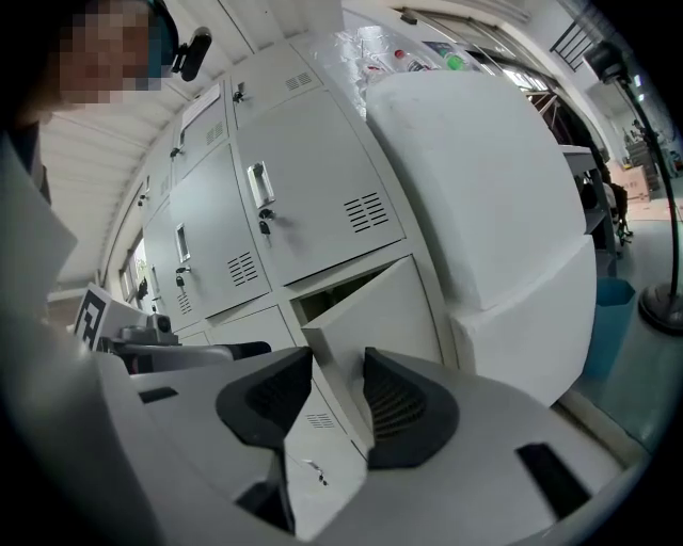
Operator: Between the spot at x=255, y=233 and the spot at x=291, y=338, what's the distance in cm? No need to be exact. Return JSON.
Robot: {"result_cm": 24}
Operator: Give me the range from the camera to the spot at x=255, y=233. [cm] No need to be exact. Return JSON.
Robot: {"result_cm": 32}
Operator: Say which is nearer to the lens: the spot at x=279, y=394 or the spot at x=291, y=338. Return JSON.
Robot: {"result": "spot at x=279, y=394"}
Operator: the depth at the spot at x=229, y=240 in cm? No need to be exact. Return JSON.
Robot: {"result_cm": 33}
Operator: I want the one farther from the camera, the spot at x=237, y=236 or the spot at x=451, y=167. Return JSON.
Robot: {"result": "spot at x=237, y=236"}
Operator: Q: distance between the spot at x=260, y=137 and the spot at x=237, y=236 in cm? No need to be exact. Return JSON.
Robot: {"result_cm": 25}
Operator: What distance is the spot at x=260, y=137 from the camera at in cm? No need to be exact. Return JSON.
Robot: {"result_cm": 30}
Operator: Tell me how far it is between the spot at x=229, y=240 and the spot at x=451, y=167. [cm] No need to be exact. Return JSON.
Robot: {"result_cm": 46}
